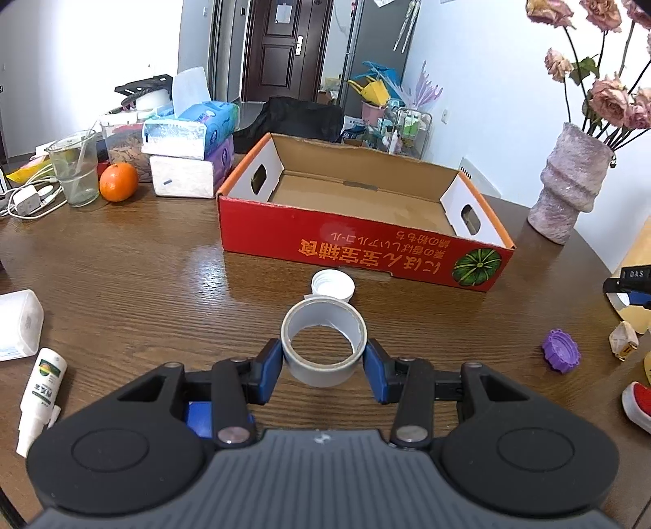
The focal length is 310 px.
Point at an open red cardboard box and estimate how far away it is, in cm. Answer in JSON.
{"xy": [366, 243], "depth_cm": 30.4}
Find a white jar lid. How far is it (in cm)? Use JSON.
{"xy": [333, 285], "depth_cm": 29.1}
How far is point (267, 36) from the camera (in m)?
3.356
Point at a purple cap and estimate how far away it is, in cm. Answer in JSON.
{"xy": [561, 350], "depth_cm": 25.9}
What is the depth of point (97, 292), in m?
0.252
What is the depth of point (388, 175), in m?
0.480
